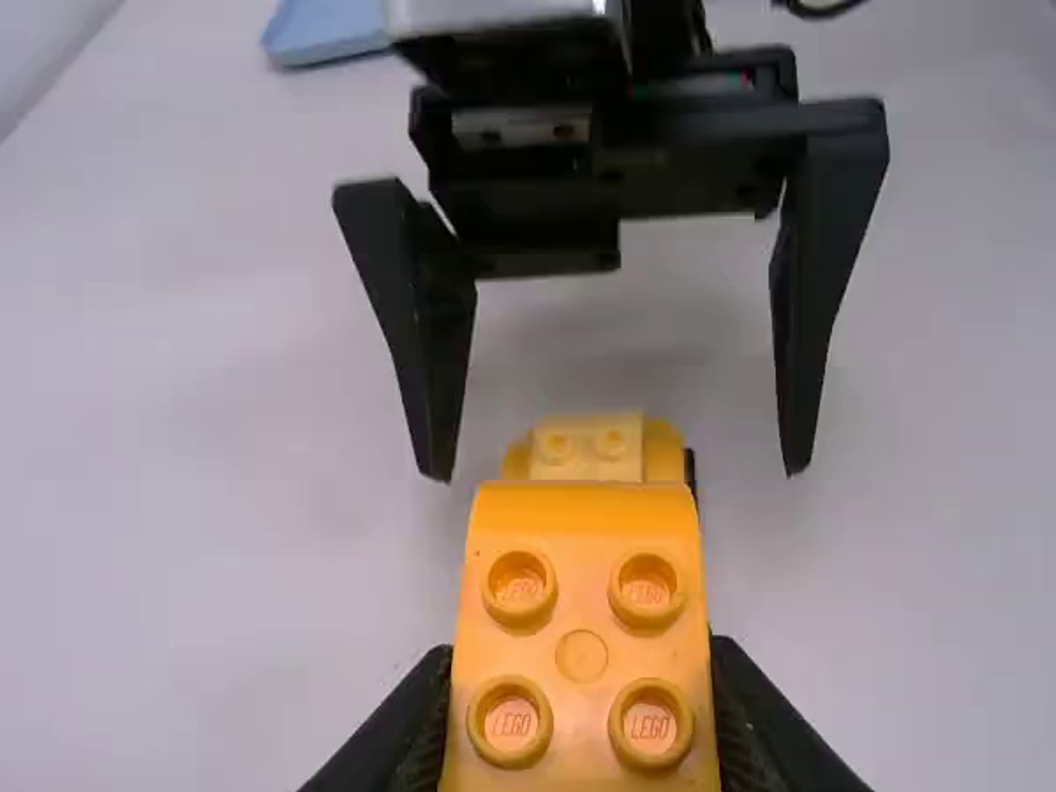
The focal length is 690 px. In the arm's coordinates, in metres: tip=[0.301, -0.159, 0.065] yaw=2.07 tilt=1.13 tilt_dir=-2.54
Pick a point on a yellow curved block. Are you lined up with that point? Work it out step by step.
Yellow curved block: at (582, 736)
Spot straight below the gripper: (582, 680)
Gap right in the image ≈ 0.002 m
Gap up in the image ≈ -0.010 m
Image right, in the arm's axes = (cos(yaw), sin(yaw)) = (cos(2.07), sin(2.07)) = (-0.479, 0.878)
Image up, in the arm's axes = (-sin(yaw), cos(yaw)) = (-0.878, -0.479)
Move = gap right × image right + gap up × image up = 0.002 × (-0.479, 0.878) + (-0.010) × (-0.878, -0.479) = (0.008, 0.007) m
Goal = tip + move = (0.301, -0.159) + (0.008, 0.007) = (0.309, -0.152) m
Length of the move = √(0.008² + 0.007²) = 0.011 m
Lined up (within 0.02 m)? 0.011 < 0.02, so yes
